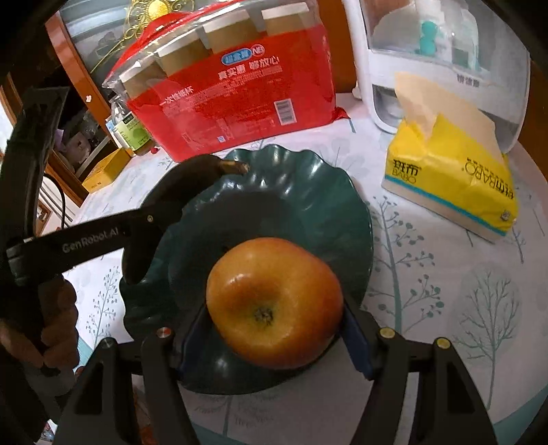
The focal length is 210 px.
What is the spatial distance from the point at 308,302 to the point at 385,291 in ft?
0.283

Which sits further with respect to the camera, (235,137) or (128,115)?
(128,115)

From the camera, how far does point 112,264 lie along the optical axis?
0.237 metres

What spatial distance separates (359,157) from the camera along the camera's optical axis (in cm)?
21.5

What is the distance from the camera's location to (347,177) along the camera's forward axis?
0.164 meters

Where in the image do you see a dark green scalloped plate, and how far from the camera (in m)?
(308,185), 0.192 m

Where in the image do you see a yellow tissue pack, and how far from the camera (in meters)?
(449, 181), 0.119 meters

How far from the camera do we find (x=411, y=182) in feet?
0.489

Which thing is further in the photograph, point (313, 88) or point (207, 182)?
point (313, 88)

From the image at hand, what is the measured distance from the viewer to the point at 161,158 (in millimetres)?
369

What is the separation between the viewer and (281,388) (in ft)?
0.382

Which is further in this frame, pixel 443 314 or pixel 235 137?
pixel 235 137

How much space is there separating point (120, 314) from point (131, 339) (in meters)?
0.041

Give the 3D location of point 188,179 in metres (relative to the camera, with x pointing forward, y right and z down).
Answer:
(0.158, -0.071, -0.046)

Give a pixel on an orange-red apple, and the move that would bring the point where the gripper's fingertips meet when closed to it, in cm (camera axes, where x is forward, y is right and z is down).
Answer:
(274, 301), offset (-4.5, -0.1, -0.9)

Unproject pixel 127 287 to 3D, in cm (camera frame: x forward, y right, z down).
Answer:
(17.0, -14.9, 5.2)

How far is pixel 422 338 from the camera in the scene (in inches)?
4.17

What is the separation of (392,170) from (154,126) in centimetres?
31.0

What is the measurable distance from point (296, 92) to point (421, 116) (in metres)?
0.157

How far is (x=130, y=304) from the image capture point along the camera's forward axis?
0.163 metres
